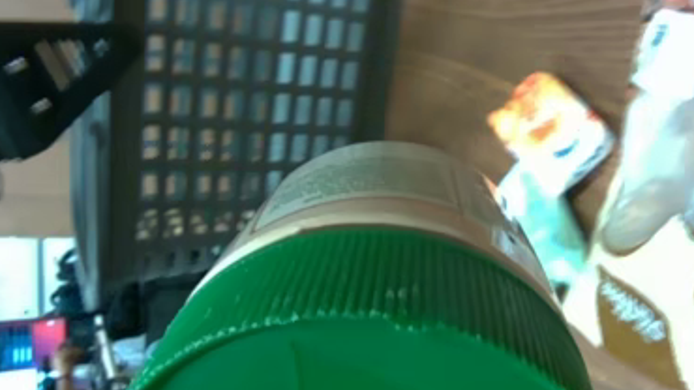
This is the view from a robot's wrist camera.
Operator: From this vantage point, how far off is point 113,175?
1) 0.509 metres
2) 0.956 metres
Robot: 1
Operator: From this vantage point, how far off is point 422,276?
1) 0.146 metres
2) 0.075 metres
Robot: 2
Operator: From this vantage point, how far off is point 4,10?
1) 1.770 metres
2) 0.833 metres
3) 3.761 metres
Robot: 2
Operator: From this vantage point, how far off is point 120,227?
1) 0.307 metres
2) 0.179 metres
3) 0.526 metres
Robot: 3
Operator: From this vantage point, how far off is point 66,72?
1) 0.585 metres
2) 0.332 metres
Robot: 2
